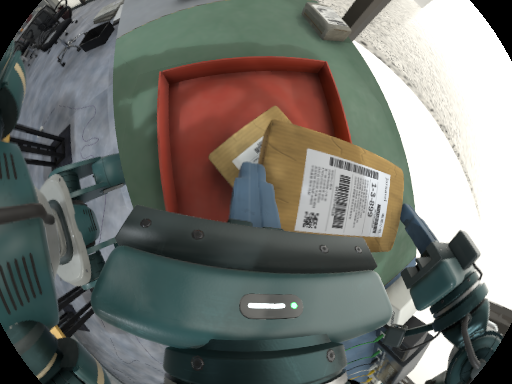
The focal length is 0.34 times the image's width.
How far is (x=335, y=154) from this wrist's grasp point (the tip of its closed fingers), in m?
0.085

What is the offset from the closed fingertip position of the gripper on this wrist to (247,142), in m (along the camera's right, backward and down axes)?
(-0.006, -0.059, -0.045)

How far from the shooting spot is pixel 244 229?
66 mm

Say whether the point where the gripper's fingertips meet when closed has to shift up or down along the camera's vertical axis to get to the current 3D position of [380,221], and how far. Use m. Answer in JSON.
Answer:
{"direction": "down", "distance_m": 0.052}

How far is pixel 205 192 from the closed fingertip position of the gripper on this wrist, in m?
0.127

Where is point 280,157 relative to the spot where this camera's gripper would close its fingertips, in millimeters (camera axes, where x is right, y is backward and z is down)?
(26, 3, -13)

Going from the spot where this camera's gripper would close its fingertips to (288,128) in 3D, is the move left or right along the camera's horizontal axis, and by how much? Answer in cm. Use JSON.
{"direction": "right", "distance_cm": 3.4}

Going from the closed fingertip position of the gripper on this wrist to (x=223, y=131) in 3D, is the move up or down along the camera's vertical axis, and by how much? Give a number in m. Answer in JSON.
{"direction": "up", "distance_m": 0.077}

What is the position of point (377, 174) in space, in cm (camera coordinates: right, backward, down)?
(13.9, -16.3, -2.0)

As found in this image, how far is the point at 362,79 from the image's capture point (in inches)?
11.72

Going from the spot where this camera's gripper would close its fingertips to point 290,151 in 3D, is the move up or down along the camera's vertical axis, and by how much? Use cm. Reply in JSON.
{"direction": "up", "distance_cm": 1.9}

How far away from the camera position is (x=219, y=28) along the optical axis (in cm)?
25.3

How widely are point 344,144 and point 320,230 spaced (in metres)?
0.090

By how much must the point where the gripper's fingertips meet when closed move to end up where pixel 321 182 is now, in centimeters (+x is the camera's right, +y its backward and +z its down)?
(6.5, -0.2, 0.8)

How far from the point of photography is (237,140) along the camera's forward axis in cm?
20.9

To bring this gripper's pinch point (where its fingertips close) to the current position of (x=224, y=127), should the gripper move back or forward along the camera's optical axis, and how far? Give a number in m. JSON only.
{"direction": "forward", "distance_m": 0.103}

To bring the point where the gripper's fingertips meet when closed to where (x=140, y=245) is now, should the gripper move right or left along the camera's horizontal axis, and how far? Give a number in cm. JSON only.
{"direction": "left", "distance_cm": 3.4}

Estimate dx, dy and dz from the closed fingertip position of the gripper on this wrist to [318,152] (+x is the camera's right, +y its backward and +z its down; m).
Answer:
(0.063, -0.001, -0.020)

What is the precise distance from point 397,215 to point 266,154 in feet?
0.612

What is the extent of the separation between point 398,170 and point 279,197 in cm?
16.8
